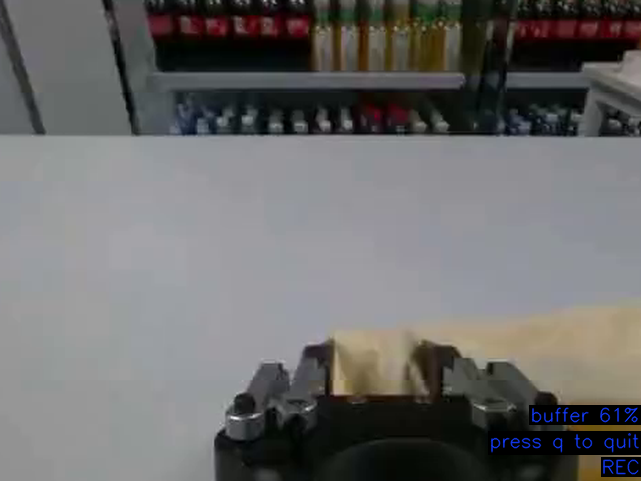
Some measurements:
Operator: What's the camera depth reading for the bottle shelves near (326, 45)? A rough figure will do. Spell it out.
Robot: one thousand two hundred twenty-eight millimetres
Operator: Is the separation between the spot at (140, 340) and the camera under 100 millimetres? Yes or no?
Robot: no
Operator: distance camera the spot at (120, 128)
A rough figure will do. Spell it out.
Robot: one thousand nine hundred forty-seven millimetres
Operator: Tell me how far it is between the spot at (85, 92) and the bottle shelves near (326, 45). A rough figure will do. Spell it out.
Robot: one thousand one hundred fifty-five millimetres
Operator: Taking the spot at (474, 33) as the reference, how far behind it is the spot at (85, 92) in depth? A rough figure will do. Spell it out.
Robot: six hundred eighty-two millimetres
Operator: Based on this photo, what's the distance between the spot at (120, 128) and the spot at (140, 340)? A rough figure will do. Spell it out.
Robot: one thousand eight hundred seventy-one millimetres
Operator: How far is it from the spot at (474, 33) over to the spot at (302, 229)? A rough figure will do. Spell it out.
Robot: one thousand forty-two millimetres
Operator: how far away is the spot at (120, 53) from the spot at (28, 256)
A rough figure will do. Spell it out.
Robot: nine hundred thirty millimetres
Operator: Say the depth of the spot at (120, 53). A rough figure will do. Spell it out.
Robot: one thousand one hundred forty-four millimetres
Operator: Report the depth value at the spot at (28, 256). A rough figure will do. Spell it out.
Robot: three hundred eighty-five millimetres
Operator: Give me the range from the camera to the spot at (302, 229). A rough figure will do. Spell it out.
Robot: four hundred eleven millimetres
